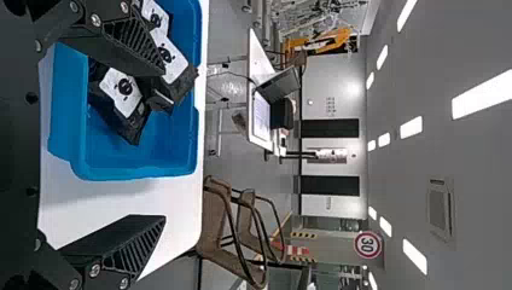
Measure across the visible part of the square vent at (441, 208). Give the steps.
Actual size ~ 83.4 cm
Opposite edges: (441, 179), (441, 238)
Apparent size = 238 - 179 = 59 px
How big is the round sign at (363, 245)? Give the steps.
Actual size ~ 44.3 cm
Opposite edges: (354, 245), (380, 245)
Apparent size = 380 - 354 = 26 px
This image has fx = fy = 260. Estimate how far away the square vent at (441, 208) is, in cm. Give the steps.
Depth = focal length * actual size / apparent size = 260 * 83.4 / 59 = 367.5 cm
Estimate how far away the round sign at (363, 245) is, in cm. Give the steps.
Depth = focal length * actual size / apparent size = 260 * 44.3 / 26 = 443.0 cm
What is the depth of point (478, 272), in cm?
290.3
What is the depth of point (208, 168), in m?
2.522
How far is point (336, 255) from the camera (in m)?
7.548
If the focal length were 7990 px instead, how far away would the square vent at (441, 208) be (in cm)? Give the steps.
Depth = focal length * actual size / apparent size = 7990 * 83.4 / 59 = 11294.3 cm
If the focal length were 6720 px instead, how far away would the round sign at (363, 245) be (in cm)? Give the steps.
Depth = focal length * actual size / apparent size = 6720 * 44.3 / 26 = 11449.8 cm
